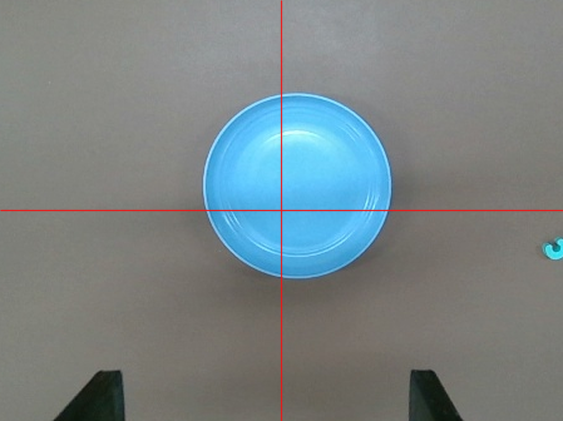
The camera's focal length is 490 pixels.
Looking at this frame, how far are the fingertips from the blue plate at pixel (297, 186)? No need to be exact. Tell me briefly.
Estimated at 367mm.
